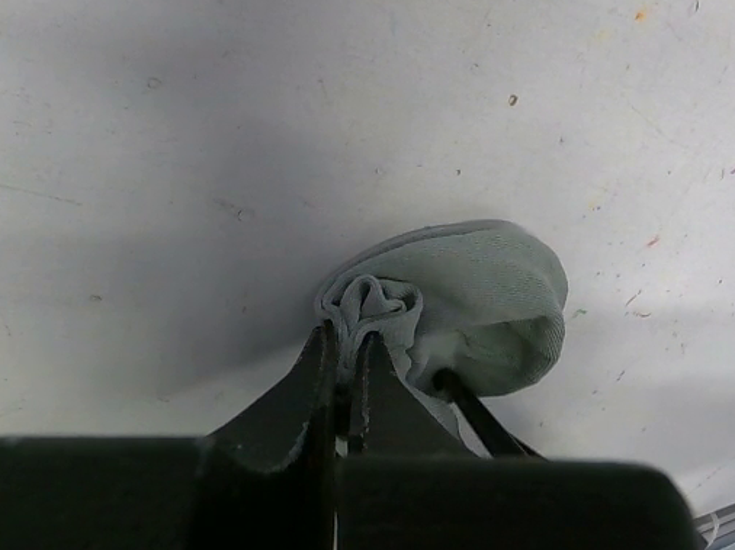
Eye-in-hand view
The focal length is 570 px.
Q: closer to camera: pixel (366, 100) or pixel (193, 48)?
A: pixel (193, 48)
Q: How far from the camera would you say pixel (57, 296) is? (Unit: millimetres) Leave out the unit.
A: 120
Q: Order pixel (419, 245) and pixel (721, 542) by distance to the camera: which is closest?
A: pixel (419, 245)
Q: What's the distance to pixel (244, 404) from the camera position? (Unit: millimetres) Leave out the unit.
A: 162
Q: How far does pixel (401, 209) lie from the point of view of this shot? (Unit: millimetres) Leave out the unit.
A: 150
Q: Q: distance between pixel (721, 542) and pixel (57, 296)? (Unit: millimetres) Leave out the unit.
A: 717
